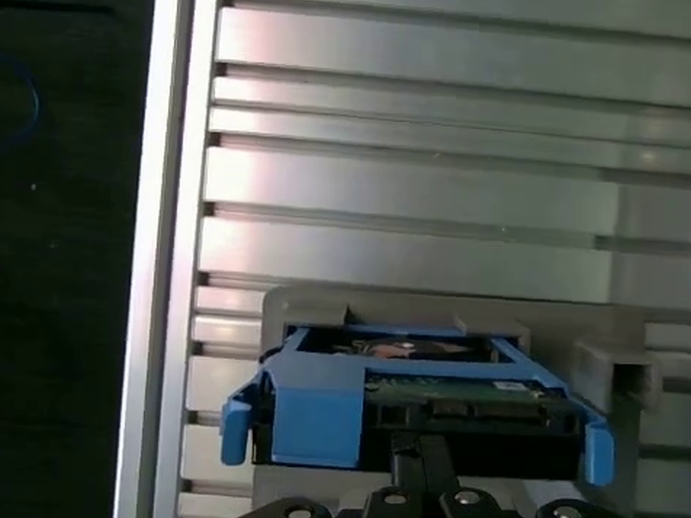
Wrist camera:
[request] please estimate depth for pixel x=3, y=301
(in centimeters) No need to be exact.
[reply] 117 cm
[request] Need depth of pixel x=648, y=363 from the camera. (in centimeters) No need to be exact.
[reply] 28 cm
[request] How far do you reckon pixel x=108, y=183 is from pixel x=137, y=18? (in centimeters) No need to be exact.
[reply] 33 cm
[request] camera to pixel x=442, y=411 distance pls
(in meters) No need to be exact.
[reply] 0.18 m
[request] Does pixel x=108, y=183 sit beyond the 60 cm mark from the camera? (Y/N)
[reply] Y
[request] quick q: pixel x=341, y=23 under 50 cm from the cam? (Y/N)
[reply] Y
